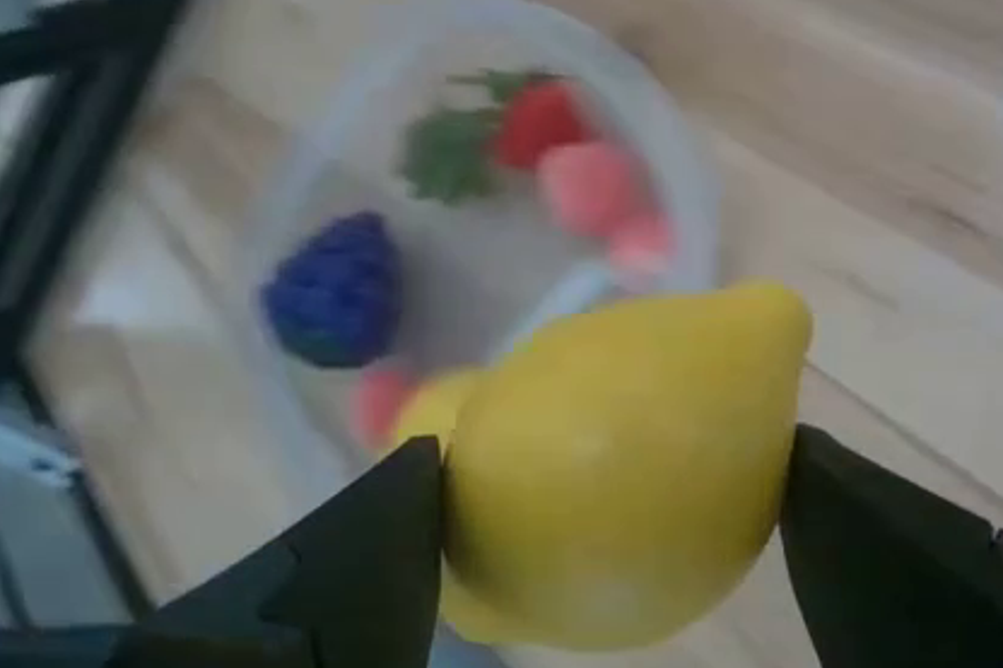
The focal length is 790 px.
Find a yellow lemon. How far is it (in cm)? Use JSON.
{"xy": [620, 469], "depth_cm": 8.7}
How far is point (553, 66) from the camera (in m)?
0.29
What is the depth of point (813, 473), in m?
0.09
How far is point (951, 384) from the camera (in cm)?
20.4
